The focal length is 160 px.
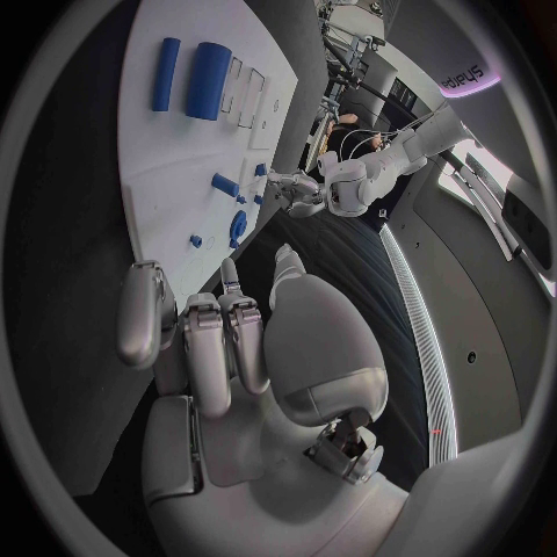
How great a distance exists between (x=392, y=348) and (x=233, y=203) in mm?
1459

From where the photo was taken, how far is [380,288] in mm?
1532

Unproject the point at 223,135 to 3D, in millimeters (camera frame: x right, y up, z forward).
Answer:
(-66, 151, 167)

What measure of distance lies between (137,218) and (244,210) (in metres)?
0.27

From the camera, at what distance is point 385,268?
2.01m

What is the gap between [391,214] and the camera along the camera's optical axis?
9.084 ft

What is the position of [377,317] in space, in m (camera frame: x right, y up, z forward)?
(0.929, -0.282, 1.206)

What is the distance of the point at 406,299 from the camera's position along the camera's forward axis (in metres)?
1.60

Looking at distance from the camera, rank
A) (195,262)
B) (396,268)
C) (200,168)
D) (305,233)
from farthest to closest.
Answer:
(396,268)
(305,233)
(195,262)
(200,168)

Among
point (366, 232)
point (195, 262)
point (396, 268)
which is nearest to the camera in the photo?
point (195, 262)

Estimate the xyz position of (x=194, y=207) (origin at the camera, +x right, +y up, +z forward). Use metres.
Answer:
(-0.097, 0.070, 0.169)

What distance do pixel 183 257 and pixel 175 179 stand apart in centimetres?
8.8

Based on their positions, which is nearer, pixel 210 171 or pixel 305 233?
pixel 210 171

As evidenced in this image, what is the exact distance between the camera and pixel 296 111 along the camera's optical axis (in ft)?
1.19

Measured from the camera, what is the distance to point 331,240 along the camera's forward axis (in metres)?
1.58

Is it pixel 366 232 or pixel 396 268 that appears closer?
pixel 396 268

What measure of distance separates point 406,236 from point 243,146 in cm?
299.5

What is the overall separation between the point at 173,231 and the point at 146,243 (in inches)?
1.43

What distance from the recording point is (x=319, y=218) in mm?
1785

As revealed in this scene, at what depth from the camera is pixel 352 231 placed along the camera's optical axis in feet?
7.04

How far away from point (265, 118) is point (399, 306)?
206.9 centimetres

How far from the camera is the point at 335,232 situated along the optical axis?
1.79 metres

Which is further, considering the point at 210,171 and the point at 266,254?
the point at 266,254
